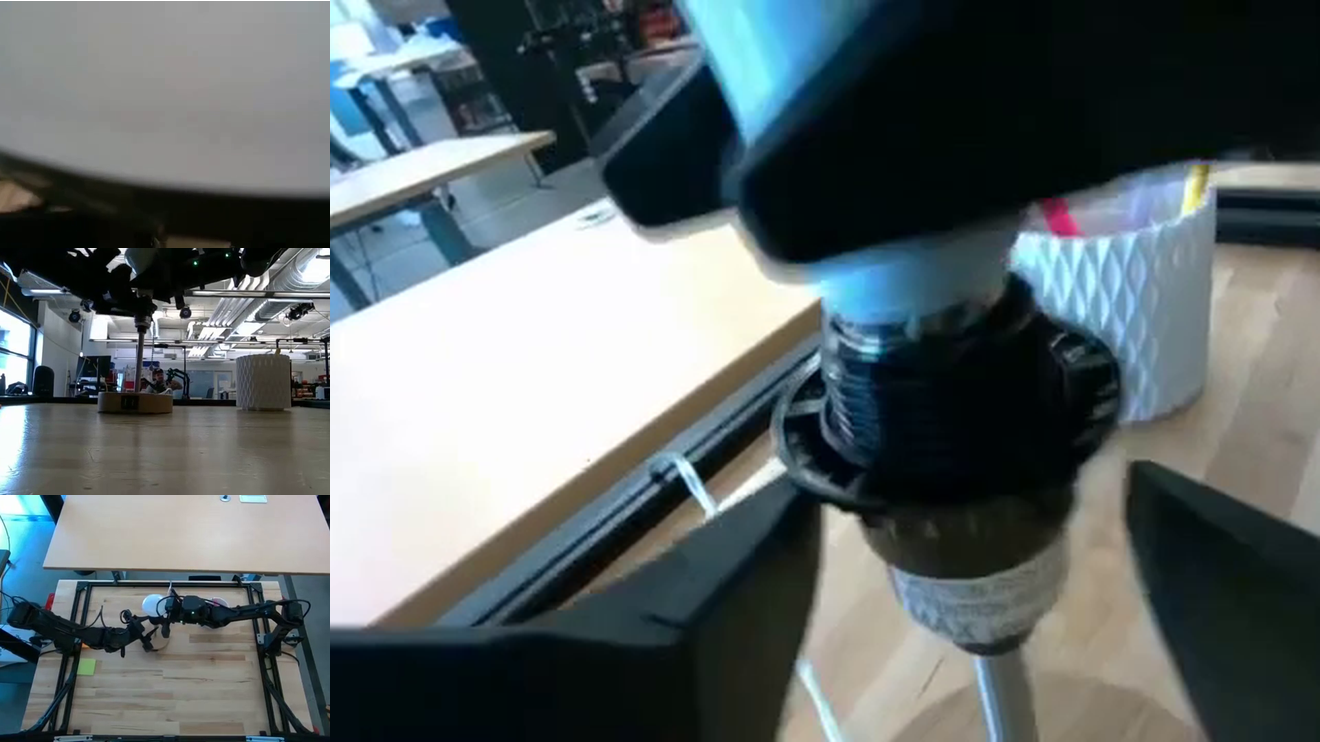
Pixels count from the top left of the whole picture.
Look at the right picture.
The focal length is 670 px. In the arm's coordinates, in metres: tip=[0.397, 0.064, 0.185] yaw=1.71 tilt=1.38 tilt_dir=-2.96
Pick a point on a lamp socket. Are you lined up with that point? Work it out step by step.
Lamp socket: at (950, 402)
Spot straight below the gripper: (986, 492)
Error right in the picture ≈ -0.002 m
Error up in the picture ≈ -0.008 m (as if seen from straight overhead; perspective puts the point's pixel above the landing spot)
Picture right, in the arm's axes = (cos(yaw), sin(yaw)) = (cos(1.71), sin(1.71)) = (-0.139, 0.990)
Picture up, in the arm's axes = (-sin(yaw), cos(yaw)) = (-0.990, -0.139)
Move = error right × picture right + error up × picture up = -0.002 × (-0.139, 0.990) + (-0.008) × (-0.990, -0.139) = (0.008, -0.001) m
New position = tip + move = (0.397, 0.064) + (0.008, -0.001) = (0.405, 0.063) m
Length of the move = √(0.008² + (-0.001)²) = 0.008 m
Lined up (within 0.02 m)? 0.008 < 0.02, so yes
